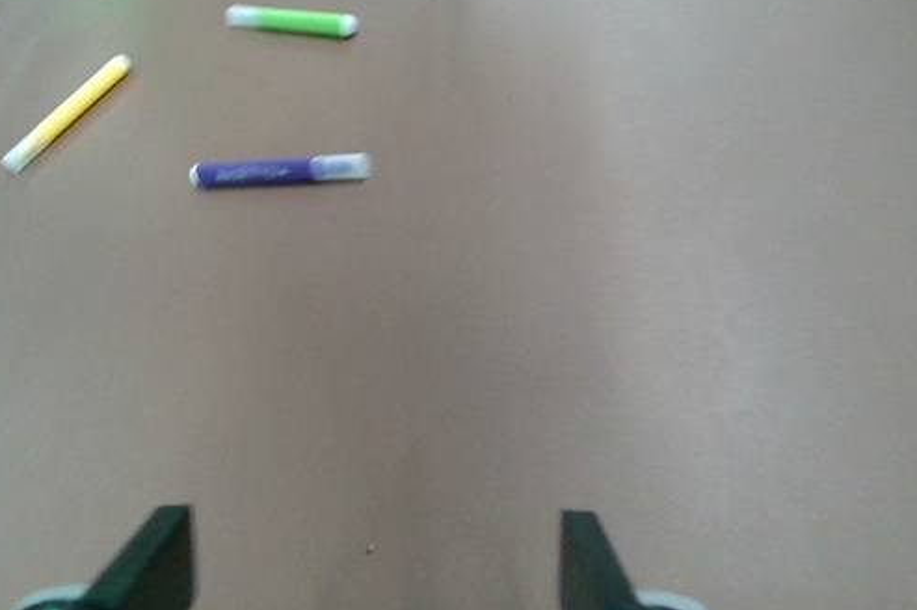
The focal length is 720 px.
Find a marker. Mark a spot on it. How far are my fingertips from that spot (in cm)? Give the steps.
Where the fingertips would meet: at (383, 534), depth ≈ 16.4 cm
Marker: at (110, 75), depth ≈ 61.2 cm
Ahead = object depth - fingertip depth = 61.2 - 16.4 = 44.8 cm
Right of the fingertips ≈ -26.3 cm
Down from the fingertips ≈ -22.8 cm
Straight-line distance = √(ahead² + right² + down²) = √(44.8² + (-26.3)² + (-22.8)²) = 56.7 cm
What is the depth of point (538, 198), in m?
0.412
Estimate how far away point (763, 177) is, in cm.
37.7
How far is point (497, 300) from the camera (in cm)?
38.0
